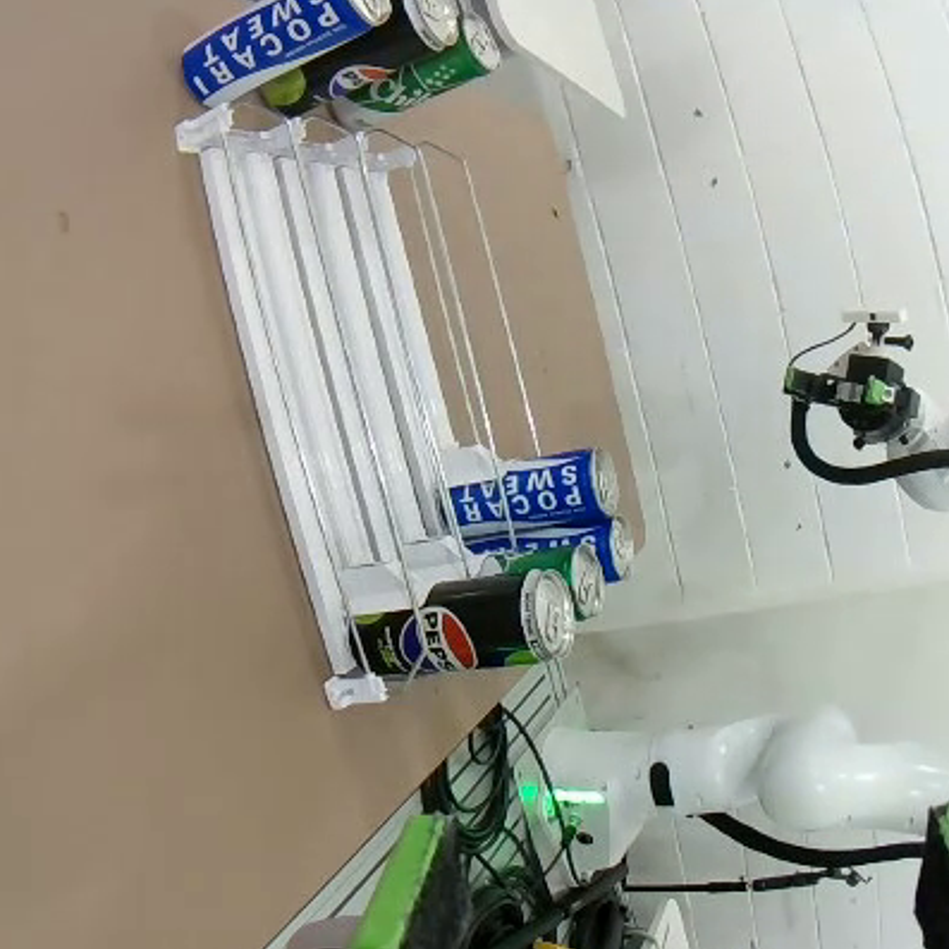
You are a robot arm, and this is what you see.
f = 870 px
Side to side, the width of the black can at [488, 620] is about 5.0 cm.
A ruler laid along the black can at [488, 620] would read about 13.6 cm.
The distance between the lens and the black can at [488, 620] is 49.1 cm.
